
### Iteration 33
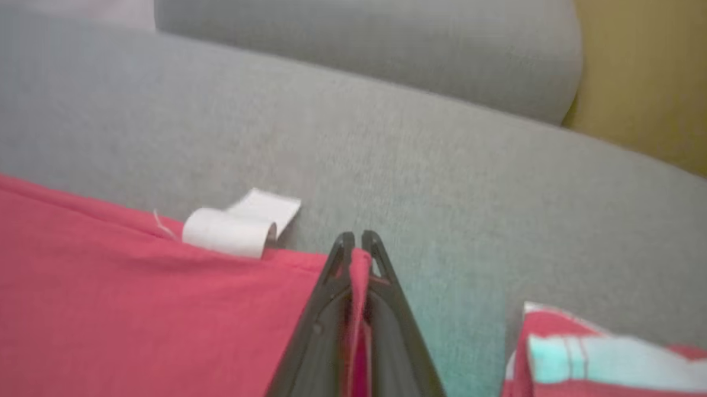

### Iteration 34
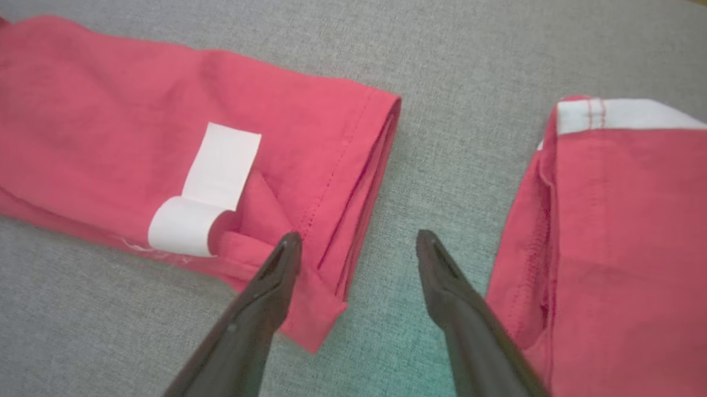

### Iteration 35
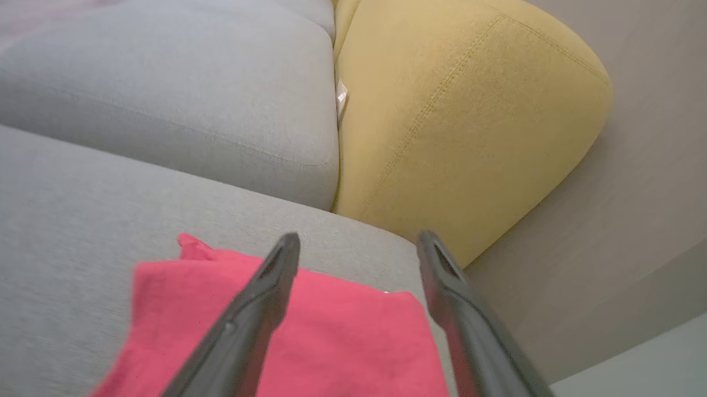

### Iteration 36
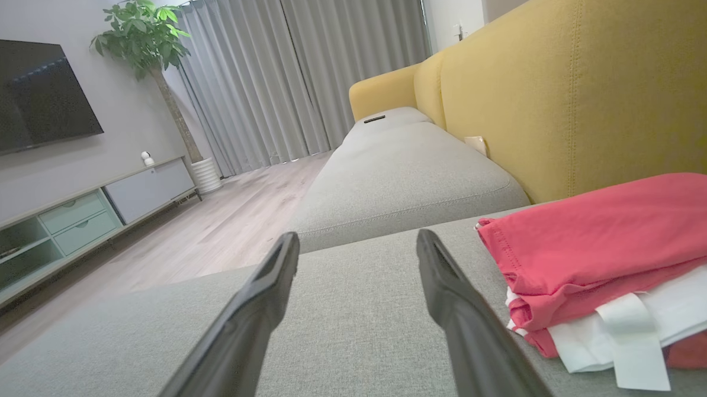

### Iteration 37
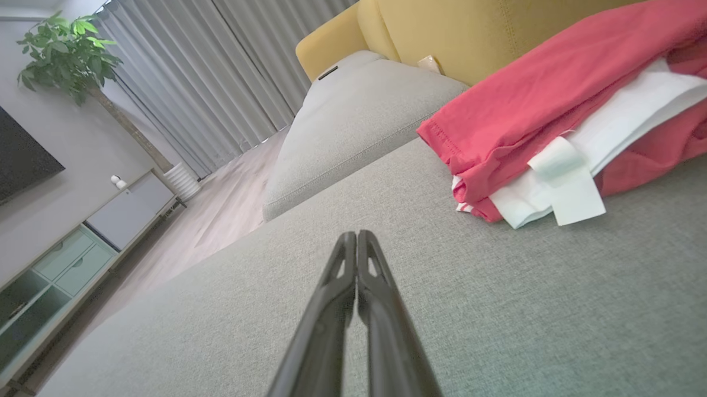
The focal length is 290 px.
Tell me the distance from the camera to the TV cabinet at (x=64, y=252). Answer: Approx. 178.4 centimeters.
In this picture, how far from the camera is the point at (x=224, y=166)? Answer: Approx. 388.4 centimeters.
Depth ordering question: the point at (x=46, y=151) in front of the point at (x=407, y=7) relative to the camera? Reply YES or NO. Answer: NO.
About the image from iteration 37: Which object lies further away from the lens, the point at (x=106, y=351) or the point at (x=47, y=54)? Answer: The point at (x=47, y=54).
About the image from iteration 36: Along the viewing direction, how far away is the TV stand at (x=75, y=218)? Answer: Approx. 182.0 centimeters.
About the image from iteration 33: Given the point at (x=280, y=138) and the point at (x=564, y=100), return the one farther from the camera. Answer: The point at (x=564, y=100).
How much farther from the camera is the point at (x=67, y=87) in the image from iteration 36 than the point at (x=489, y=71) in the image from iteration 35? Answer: 187.3 centimeters.
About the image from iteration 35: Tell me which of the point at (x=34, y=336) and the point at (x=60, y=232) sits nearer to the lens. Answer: The point at (x=34, y=336).
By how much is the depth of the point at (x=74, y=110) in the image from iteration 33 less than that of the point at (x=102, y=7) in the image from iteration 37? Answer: 299.7 centimeters.
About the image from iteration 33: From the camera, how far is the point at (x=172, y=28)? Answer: Approx. 37.2 centimeters.
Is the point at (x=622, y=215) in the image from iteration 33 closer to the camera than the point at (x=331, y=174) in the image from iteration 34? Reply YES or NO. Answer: NO.
